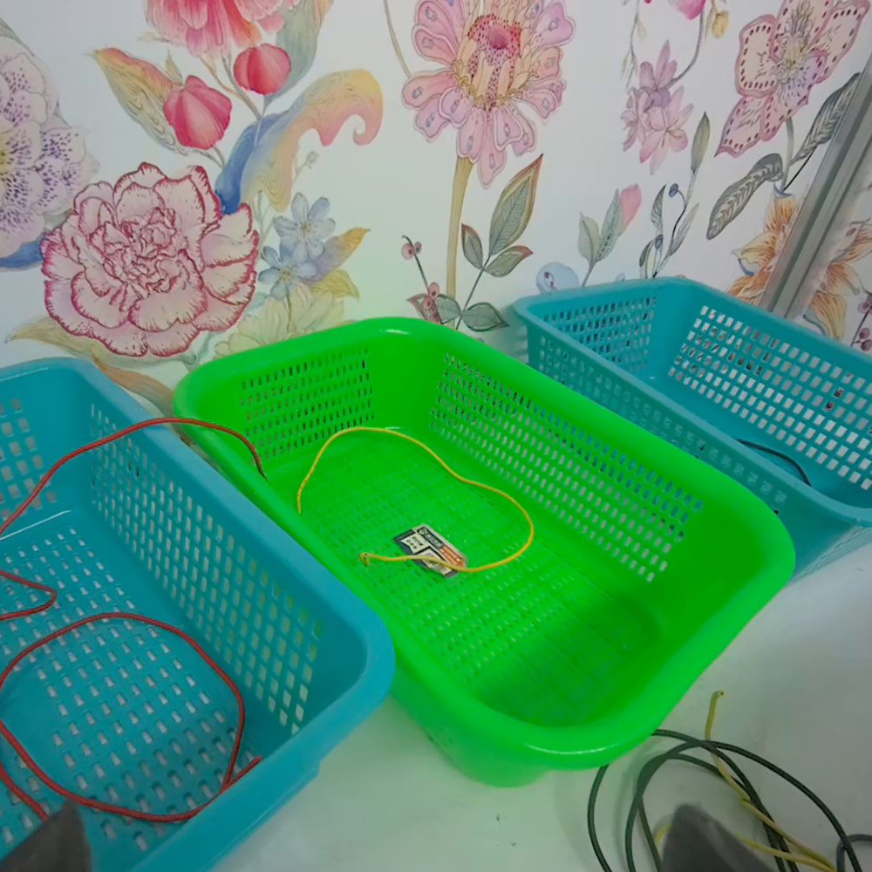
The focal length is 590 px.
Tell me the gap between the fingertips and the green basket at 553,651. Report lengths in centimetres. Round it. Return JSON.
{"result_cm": 31}
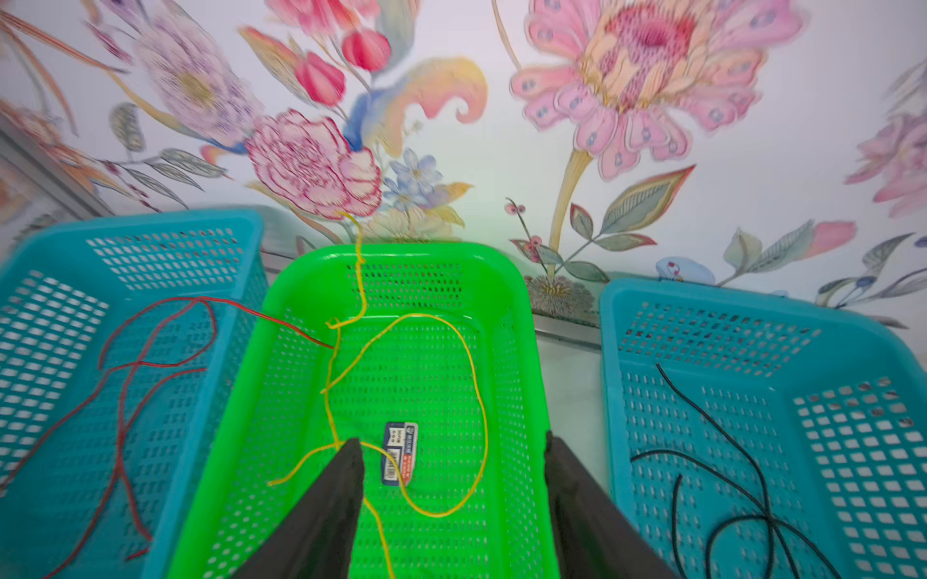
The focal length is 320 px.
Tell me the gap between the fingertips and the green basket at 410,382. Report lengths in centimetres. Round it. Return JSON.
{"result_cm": 28}
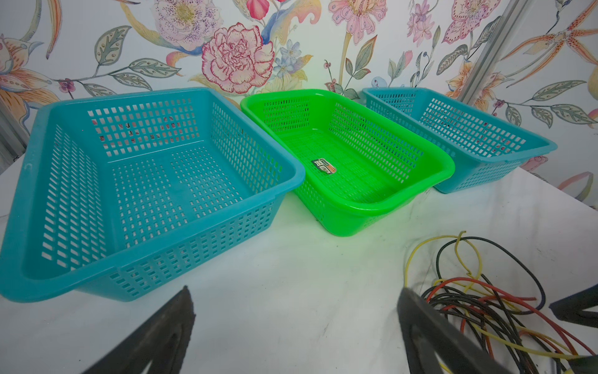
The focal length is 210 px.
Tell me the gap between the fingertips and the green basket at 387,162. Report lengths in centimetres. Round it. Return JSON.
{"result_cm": 40}
